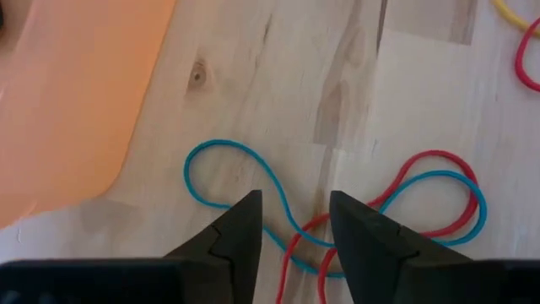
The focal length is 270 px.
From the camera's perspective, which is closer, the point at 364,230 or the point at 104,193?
the point at 364,230

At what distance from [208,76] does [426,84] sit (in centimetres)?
10.5

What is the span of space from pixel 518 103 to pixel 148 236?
18.4cm

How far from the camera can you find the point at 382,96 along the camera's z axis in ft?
0.428

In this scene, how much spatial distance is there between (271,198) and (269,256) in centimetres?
2.6

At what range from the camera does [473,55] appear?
0.132m

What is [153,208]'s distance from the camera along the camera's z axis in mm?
126

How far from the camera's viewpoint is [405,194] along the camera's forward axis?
0.124m

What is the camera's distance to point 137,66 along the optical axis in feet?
0.414

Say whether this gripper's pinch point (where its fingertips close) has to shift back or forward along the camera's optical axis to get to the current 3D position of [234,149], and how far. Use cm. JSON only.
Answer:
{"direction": "forward", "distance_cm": 1.9}

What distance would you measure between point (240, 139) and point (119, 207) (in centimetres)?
6.4

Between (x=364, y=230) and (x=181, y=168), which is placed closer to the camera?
(x=364, y=230)

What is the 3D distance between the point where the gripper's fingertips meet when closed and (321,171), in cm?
2.4

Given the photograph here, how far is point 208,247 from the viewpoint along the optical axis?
62mm

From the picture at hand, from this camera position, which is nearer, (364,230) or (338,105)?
(364,230)

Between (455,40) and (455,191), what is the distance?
0.074m

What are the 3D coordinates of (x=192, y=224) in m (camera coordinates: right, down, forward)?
(-0.036, 0.032, 0.124)

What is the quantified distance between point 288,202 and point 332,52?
75 millimetres

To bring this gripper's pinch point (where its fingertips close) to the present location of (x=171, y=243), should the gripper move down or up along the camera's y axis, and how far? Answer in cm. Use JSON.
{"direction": "down", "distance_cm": 2.1}

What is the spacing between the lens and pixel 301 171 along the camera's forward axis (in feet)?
0.415

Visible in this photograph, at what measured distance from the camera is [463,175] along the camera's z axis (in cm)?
12.4

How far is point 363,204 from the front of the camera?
0.298ft

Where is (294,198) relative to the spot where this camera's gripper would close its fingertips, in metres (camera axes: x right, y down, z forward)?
(0.000, 0.001, 0.015)

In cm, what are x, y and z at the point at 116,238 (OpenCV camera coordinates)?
(-7.1, 3.8, 12.4)

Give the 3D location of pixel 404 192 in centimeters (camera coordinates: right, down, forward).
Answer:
(6.0, 1.7, 12.4)
